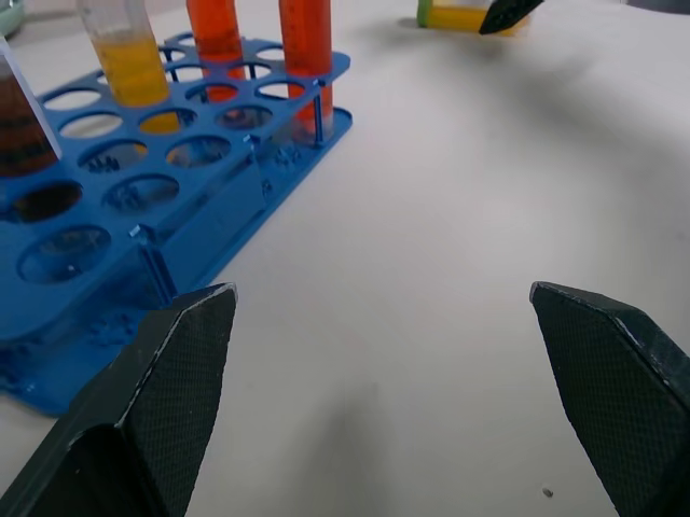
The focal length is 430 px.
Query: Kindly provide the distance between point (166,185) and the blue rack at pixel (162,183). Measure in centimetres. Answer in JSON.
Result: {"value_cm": 0.3}
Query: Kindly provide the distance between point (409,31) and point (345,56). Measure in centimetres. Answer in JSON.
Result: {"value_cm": 20.8}
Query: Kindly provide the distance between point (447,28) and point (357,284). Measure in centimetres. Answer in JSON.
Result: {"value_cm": 38.4}
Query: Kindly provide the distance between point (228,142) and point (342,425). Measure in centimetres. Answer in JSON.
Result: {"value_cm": 14.0}
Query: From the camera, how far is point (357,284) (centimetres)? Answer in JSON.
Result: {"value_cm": 19.1}
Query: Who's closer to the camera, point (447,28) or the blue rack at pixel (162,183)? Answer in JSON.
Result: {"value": "blue rack at pixel (162,183)"}
